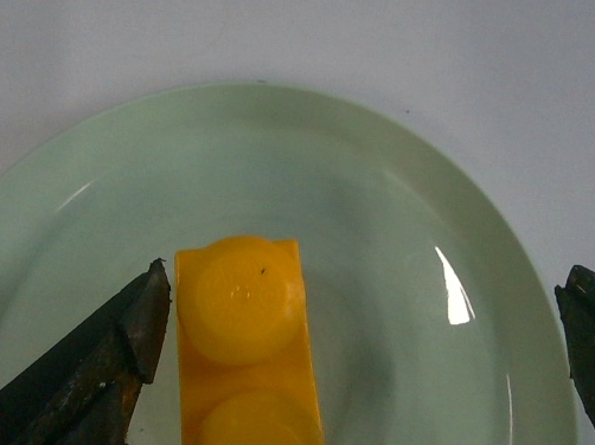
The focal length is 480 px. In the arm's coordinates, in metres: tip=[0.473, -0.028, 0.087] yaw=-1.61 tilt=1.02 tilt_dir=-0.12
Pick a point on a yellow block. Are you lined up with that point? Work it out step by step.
Yellow block: at (244, 352)
Where the gripper would land if lowered straight down: (331, 338)
Offset right in the image: about -0.024 m
Offset up in the image: about -0.011 m
Image right, in the arm's axes = (cos(yaw), sin(yaw)) = (cos(-1.61), sin(-1.61)) = (-0.039, -0.999)
Image up, in the arm's axes = (-sin(yaw), cos(yaw)) = (0.999, -0.039)
Move = offset right * image right + offset up * image up = -0.024 * (-0.039, -0.999) + (-0.011) * (0.999, -0.039) = (-0.010, 0.024) m
Target = tip + move = (0.473, -0.028) + (-0.010, 0.024) = (0.463, -0.004) m
Length of the move = sqrt((-0.010)^2 + 0.024^2) = 0.026 m
Lined up (within 0.02 m)? 0.026 >= 0.02, so no
